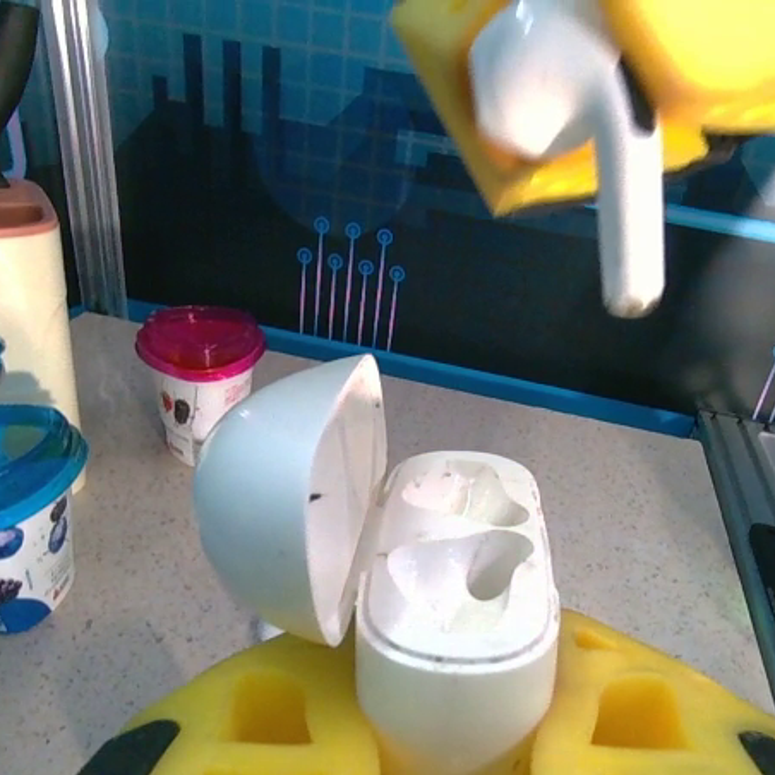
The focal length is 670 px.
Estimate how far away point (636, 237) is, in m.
0.066
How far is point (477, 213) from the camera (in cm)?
70.5
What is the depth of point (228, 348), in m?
0.501
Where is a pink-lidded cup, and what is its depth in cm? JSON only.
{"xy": [201, 352], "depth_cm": 48.7}
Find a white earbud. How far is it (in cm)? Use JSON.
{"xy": [552, 93], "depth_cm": 6.6}
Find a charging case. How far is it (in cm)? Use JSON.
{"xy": [434, 549], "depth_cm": 6.8}
